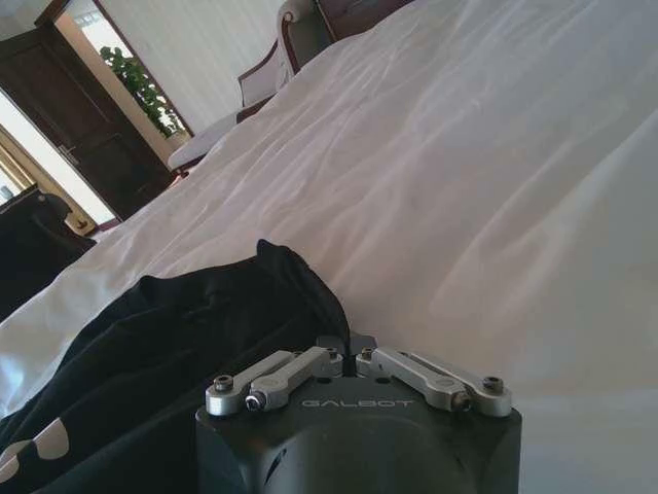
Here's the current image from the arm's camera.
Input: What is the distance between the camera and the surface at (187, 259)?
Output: 439 mm
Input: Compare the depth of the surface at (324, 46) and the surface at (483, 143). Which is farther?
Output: the surface at (324, 46)
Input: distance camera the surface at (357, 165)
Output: 404 mm
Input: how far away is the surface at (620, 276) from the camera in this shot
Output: 170 mm
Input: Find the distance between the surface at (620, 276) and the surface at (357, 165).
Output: 269 mm
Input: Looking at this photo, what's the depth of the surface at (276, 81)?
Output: 3364 mm
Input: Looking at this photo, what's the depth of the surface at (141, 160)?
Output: 4704 mm
